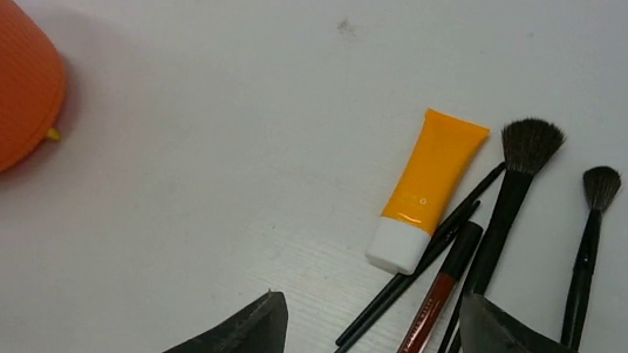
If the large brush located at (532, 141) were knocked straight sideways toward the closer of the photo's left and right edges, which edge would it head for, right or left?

right

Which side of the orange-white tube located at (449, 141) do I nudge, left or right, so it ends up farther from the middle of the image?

left

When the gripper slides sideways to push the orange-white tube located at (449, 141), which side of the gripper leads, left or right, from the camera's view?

right

